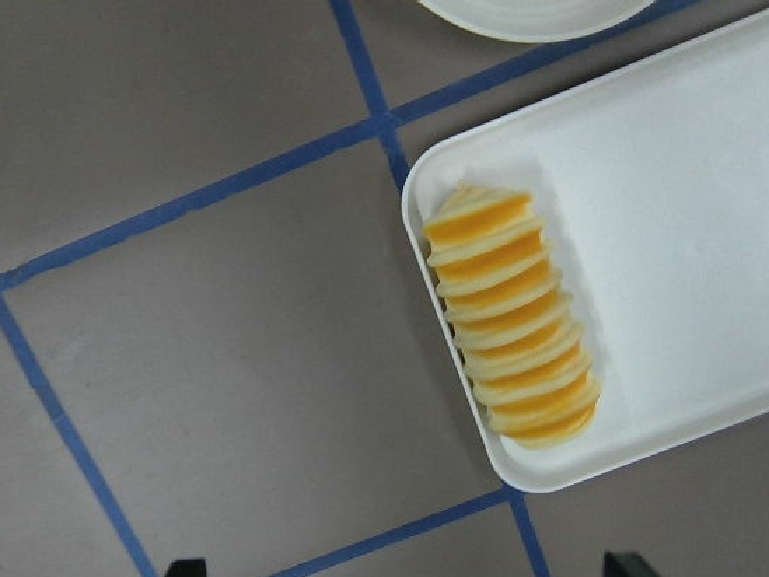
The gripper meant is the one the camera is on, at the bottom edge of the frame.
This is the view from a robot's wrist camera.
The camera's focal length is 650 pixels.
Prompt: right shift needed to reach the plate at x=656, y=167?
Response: Yes.

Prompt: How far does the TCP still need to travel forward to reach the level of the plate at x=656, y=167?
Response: 21.4 cm.

